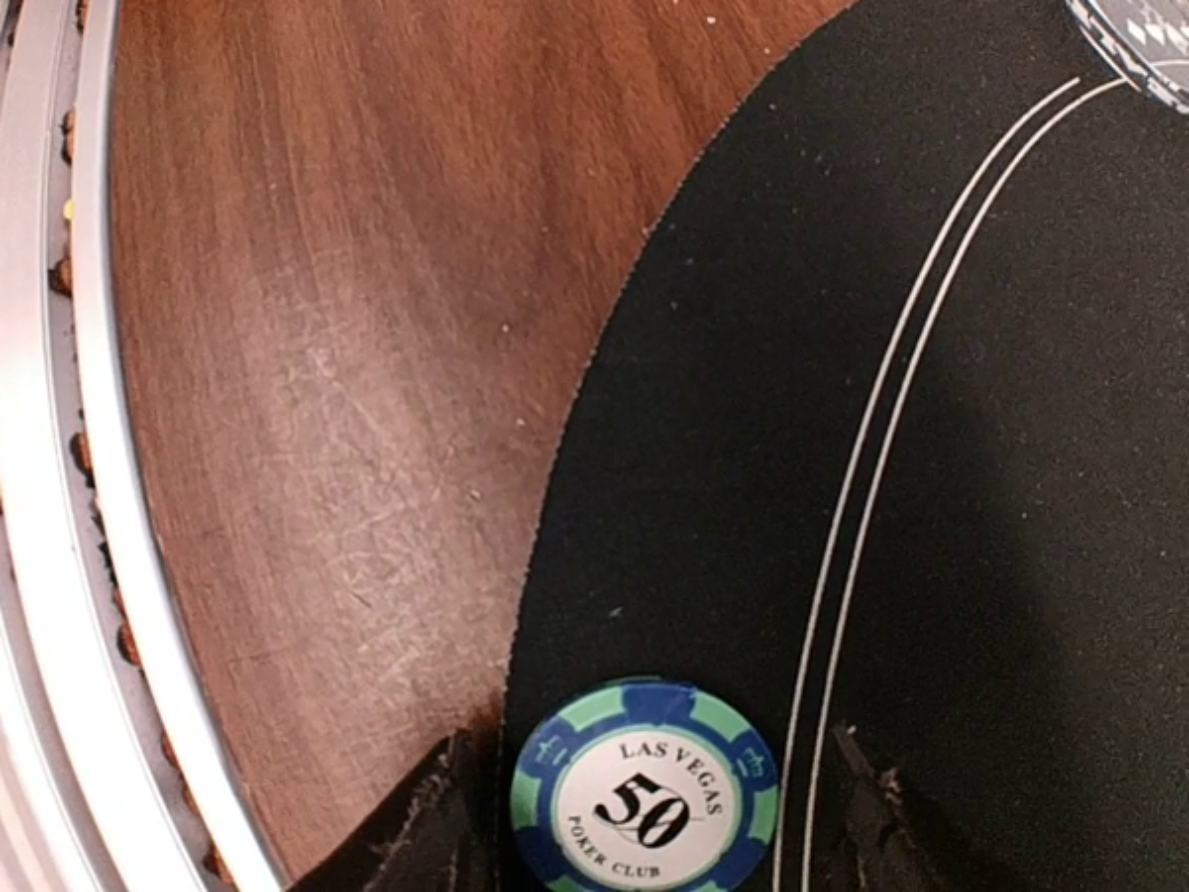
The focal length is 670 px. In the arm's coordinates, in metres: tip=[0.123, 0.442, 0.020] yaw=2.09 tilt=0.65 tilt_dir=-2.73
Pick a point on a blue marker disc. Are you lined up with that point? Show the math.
Blue marker disc: at (645, 787)
Where the gripper would land if lowered vertically: (654, 771)
Offset right in the image ≈ -0.002 m
Offset up in the image ≈ 0.001 m
Image right, in the arm's axes = (cos(yaw), sin(yaw)) = (cos(2.09), sin(2.09)) = (-0.496, 0.868)
Image up, in the arm's axes = (-sin(yaw), cos(yaw)) = (-0.868, -0.496)
Move = offset right × image right + offset up × image up = -0.002 × (-0.496, 0.868) + 0.001 × (-0.868, -0.496) = (0.000, -0.002) m
New position = tip + move = (0.123, 0.442) + (0.000, -0.002) = (0.123, 0.440) m
Distance to move = √(0.000² + (-0.002)²) = 0.002 m
Lined up (within 0.02 m)? 0.002 < 0.02, so yes
